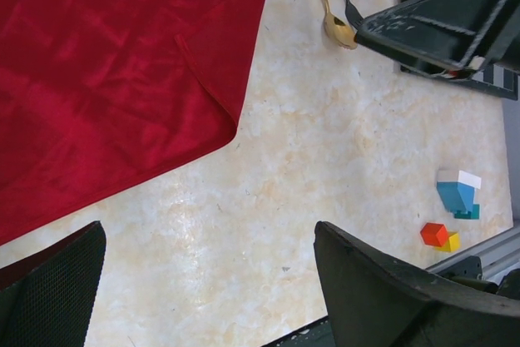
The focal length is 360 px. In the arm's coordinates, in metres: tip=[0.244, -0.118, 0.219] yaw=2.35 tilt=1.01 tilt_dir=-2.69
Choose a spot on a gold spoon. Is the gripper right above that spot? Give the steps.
Gold spoon: at (337, 28)
Where the gripper would land: (109, 217)
Offset right in the picture ≈ 0.274 m
Offset up in the picture ≈ 0.234 m
Picture right, in the arm's axes = (cos(yaw), sin(yaw)) = (cos(2.35), sin(2.35)) = (-0.703, 0.711)
Picture up, in the arm's axes = (-sin(yaw), cos(yaw)) = (-0.711, -0.703)
Move = offset right × picture right + offset up × picture up = 0.274 × (-0.703, 0.711) + 0.234 × (-0.711, -0.703) = (-0.359, 0.030) m
Goal = tip + move = (0.244, -0.118) + (-0.359, 0.030) = (-0.115, -0.088) m
Length of the move = √((-0.359)² + 0.030²) = 0.360 m
Lined up (within 0.02 m)? 0.360 ≥ 0.02, so no
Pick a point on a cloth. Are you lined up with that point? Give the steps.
Cloth: at (41, 92)
Where the gripper would land: (109, 217)
Offset right in the picture ≈ -0.061 m
Offset up in the picture ≈ 0.106 m
Picture right, in the arm's axes = (cos(yaw), sin(yaw)) = (cos(2.35), sin(2.35)) = (-0.703, 0.711)
Picture up, in the arm's axes = (-sin(yaw), cos(yaw)) = (-0.711, -0.703)
Move = offset right × picture right + offset up × picture up = -0.061 × (-0.703, 0.711) + 0.106 × (-0.711, -0.703) = (-0.032, -0.118) m
Goal = tip + move = (0.244, -0.118) + (-0.032, -0.118) = (0.212, -0.236) m
Length of the move = √((-0.032)² + (-0.118)²) = 0.122 m
Lined up (within 0.02 m)? 0.122 ≥ 0.02, so no
